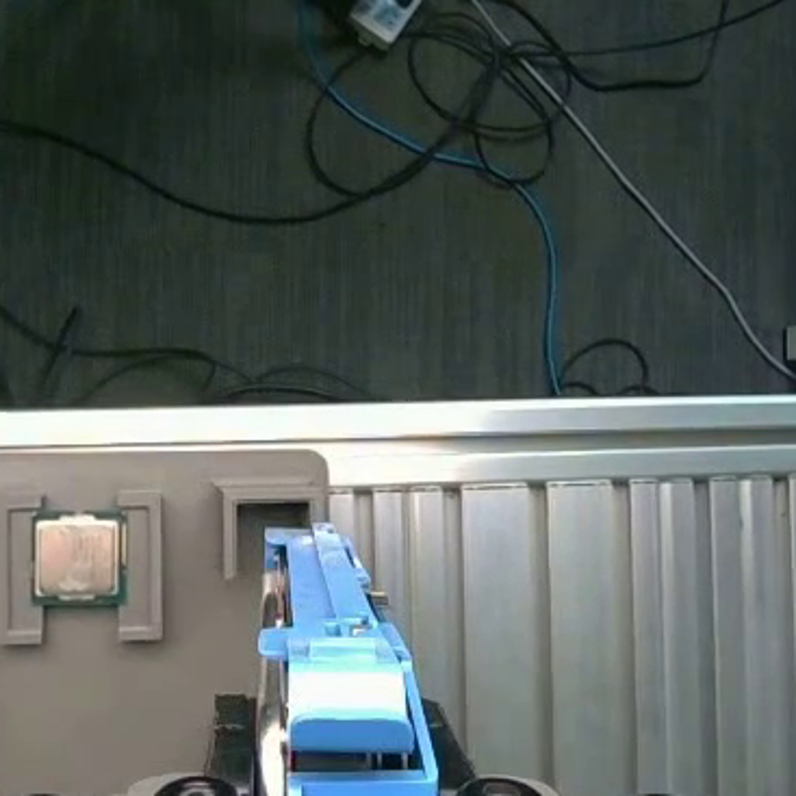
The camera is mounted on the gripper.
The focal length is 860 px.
In the real world, how wide is the processor chip? Tell me briefly.
Answer:
4 cm or so.
Depth comparison between the disk and the processor chip: which is farther? Tell me briefly.
Answer:
The processor chip, by depth.
Estimate, in the real 3D scene, the distance from the disk @ (354,745) to the processor chip @ (79,558). Tell me briefly.
Answer:
Around 24 cm.
